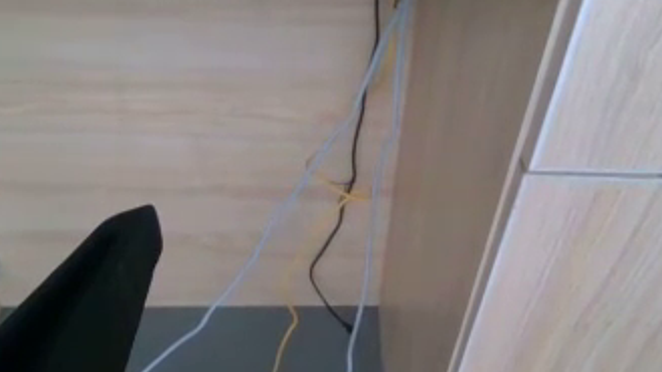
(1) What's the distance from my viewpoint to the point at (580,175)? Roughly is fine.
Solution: The depth is 46 cm.
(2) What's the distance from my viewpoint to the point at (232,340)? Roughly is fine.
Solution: The depth is 125 cm.
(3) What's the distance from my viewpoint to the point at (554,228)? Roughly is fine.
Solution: The depth is 49 cm.
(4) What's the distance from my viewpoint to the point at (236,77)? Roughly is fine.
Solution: The depth is 97 cm.
